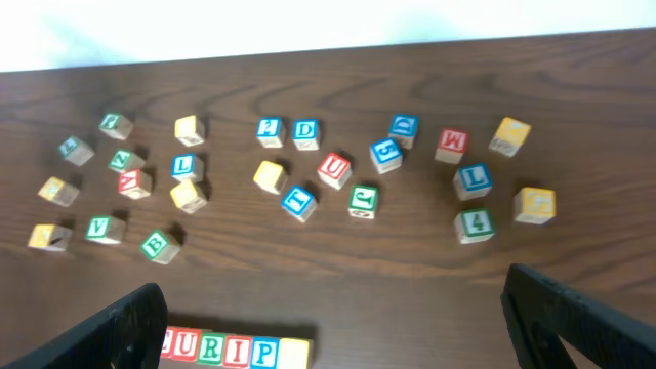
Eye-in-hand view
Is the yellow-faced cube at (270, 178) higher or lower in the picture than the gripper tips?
higher
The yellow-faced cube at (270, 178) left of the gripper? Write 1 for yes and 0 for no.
1
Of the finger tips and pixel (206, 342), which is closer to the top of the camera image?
the finger tips
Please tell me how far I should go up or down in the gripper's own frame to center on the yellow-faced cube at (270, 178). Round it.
down by 10 centimeters
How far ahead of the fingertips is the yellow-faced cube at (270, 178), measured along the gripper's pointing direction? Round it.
32 centimeters
